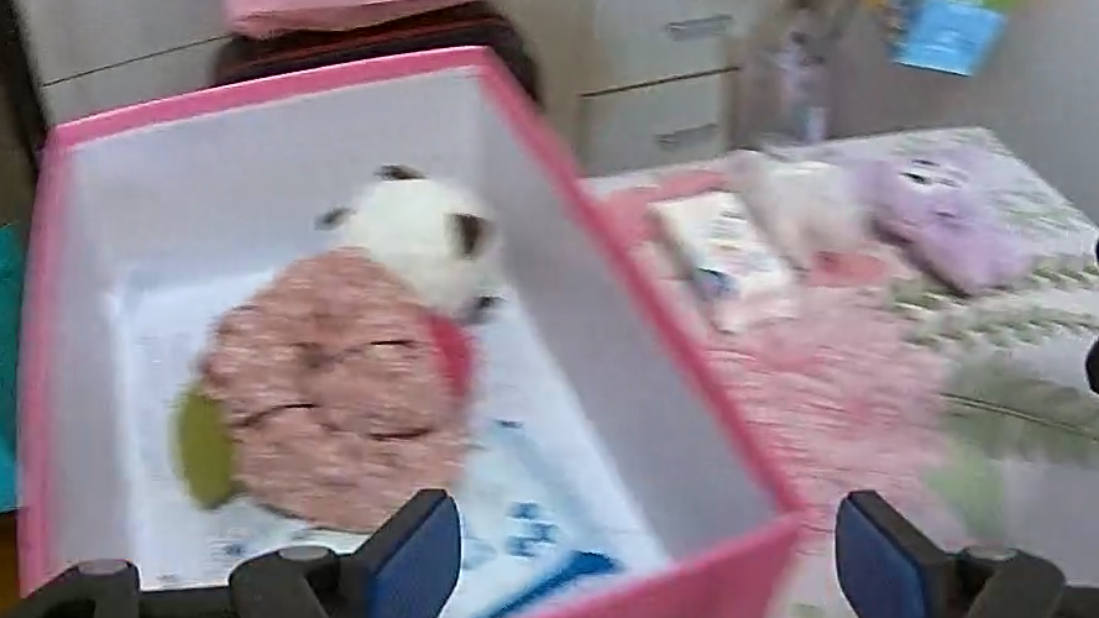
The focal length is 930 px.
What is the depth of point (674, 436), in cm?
30.3
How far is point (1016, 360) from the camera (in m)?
0.446
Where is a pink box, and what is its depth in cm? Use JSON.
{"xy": [171, 208], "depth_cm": 39.1}
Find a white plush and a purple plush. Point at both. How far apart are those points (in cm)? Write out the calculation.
White plush: pixel (425, 230), depth: about 37.7 cm
Purple plush: pixel (933, 208), depth: about 48.5 cm
Gap across the image: about 25.1 cm
Depth gap = 48.5 - 37.7 = 10.8 cm
Distance = sqrt(gap across the image^2 + depth gap^2) = sqrt(25.1^2 + 10.8^2) = 27.3 cm
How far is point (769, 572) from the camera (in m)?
0.243
